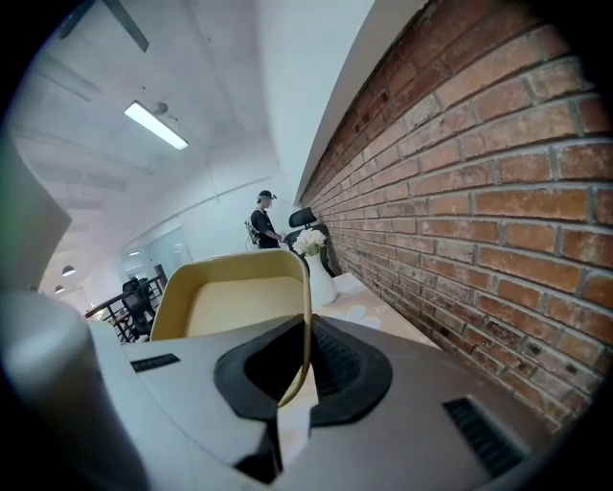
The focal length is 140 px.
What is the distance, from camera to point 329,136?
0.604 metres

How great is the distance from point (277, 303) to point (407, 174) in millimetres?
479

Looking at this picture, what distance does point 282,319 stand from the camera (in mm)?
99

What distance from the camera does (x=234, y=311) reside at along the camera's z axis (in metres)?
0.143

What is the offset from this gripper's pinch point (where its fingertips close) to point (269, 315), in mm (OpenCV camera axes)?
(-32, 18, 31)

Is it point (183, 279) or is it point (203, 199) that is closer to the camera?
point (183, 279)

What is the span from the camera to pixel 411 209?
0.394 metres

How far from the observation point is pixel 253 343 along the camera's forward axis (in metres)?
0.066

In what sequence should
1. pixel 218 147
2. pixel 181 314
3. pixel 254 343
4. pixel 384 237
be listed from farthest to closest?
pixel 218 147
pixel 384 237
pixel 181 314
pixel 254 343

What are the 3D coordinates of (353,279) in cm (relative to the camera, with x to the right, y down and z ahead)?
(21.9, 16.2, 66.3)

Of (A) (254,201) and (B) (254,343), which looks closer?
(B) (254,343)

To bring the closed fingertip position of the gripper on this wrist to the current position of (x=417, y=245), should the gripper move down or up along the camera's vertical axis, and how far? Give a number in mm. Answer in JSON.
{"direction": "up", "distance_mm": 52}

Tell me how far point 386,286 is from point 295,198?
189.7 centimetres

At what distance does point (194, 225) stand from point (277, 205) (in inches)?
74.74

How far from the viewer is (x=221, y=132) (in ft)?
7.515

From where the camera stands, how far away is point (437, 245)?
0.333 meters

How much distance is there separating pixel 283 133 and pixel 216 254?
2733 millimetres

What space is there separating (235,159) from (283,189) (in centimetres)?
124.2

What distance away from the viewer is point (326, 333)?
8.4 cm

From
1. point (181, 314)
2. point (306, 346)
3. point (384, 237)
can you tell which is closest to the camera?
point (306, 346)

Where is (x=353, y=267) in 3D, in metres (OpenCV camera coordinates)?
(0.354, 0.166, 1.080)

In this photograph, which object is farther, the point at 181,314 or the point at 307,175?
the point at 307,175

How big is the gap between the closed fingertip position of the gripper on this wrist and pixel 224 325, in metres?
0.097

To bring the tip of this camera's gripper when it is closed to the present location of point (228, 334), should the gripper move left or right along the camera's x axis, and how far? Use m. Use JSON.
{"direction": "left", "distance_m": 0.040}

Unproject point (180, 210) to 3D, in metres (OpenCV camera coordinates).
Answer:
(-2.846, -0.784, 2.570)

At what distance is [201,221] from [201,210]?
228 millimetres

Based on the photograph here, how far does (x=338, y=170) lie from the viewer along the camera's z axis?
78.5 centimetres
